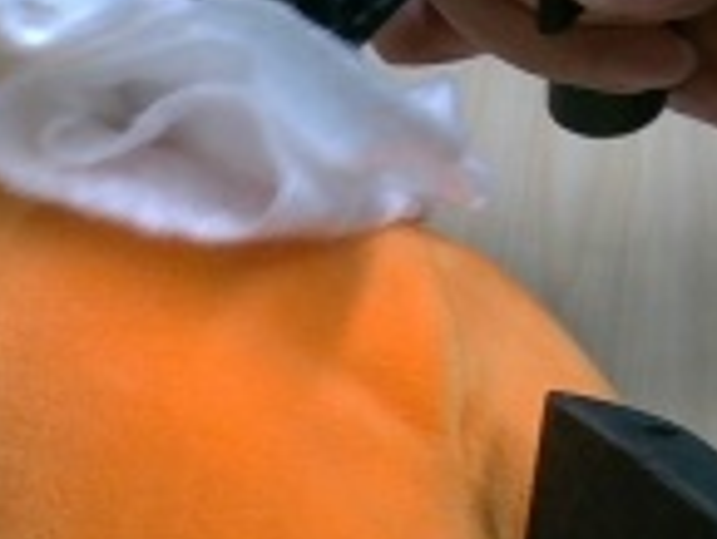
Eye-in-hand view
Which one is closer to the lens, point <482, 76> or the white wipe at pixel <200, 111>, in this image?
white wipe at pixel <200, 111>

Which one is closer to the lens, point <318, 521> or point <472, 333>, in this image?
point <318, 521>

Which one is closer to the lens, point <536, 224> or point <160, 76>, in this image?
point <160, 76>

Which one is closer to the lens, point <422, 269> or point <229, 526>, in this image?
point <229, 526>

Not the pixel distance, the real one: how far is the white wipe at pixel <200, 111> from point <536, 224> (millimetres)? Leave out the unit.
240

